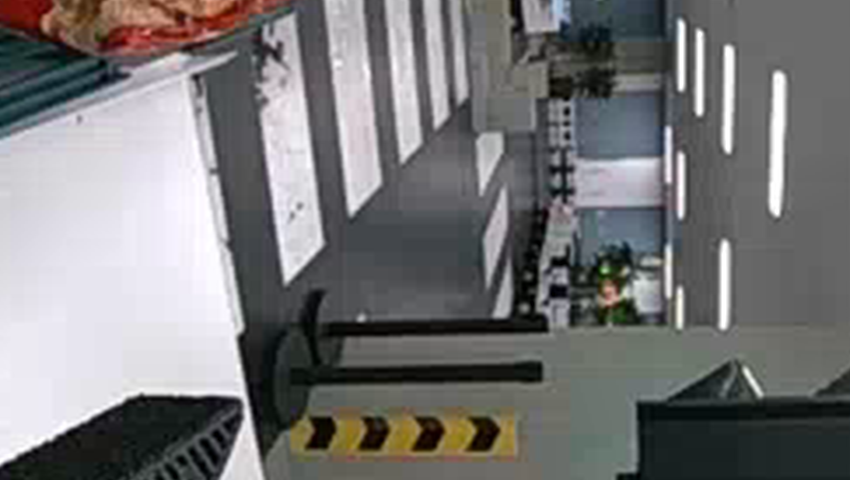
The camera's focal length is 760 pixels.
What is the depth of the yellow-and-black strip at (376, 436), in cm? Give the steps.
Physical span ≈ 77.1 cm
Edge pixels: (292, 436), (515, 436)
Apparent span = 515 - 292 = 223 px
Depth = focal length × physical span / apparent span = 760 × 77.1 / 223 = 262.8 cm
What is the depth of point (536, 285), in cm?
985.6
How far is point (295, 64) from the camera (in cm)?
277.9
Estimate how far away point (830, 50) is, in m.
5.103
